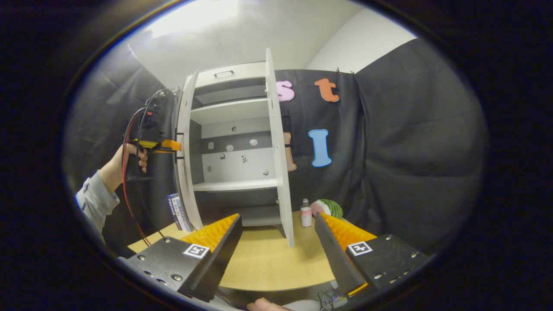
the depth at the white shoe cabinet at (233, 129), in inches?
34.4 inches
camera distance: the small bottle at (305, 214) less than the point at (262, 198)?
yes
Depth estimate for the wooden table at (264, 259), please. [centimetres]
41.9 centimetres
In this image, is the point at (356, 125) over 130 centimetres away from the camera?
no
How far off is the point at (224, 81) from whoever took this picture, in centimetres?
59.4 centimetres
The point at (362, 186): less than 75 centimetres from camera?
no
